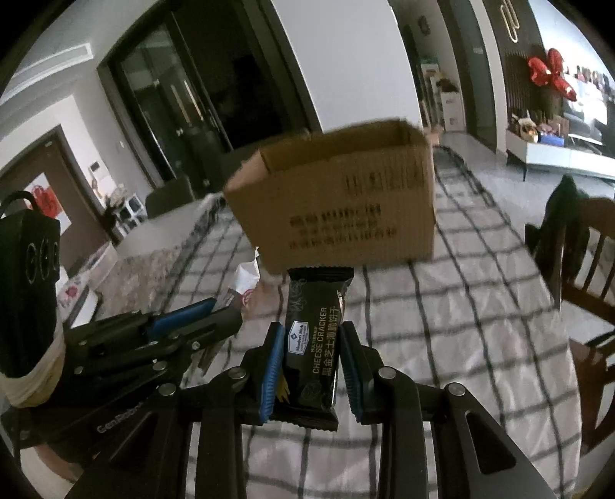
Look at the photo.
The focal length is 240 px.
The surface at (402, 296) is 0 millimetres above the tabletop.
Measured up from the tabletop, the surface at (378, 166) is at 134 millimetres.
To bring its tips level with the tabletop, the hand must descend 113 millimetres.
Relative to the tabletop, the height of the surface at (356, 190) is 113 millimetres.
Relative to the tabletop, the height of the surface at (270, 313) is 0 millimetres.
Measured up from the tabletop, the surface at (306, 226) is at 79 millimetres.
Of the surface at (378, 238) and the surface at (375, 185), the surface at (375, 185) is higher.
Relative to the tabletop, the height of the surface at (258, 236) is 78 millimetres.
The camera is 222 millimetres above the tabletop.
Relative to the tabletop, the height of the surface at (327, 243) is 49 millimetres.
